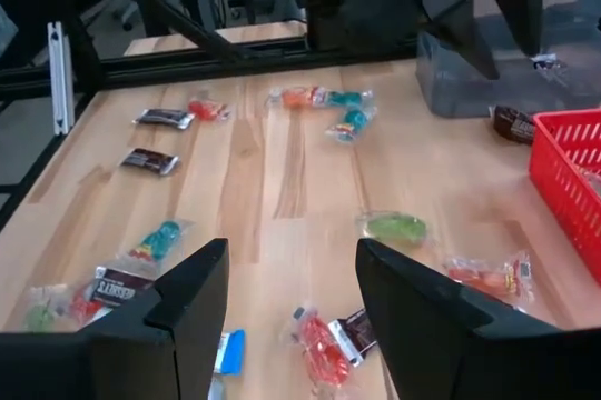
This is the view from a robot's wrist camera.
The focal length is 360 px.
> Which gripper-frame move puts the fingers right at the brown bar seen at (119, 290)? I need it in centimeters.
left 12.8 centimeters; down 11.1 centimeters; forward 14.3 centimeters
> Does the green twist-wrapped sweet seen at (394, 227) sit on the left-hand side of the gripper in this picture? (yes/no)
no
> How much approach distance remains between the fingertips and the green twist-wrapped sweet seen at (394, 227)? I need it in centimeters.
17.4 centimeters
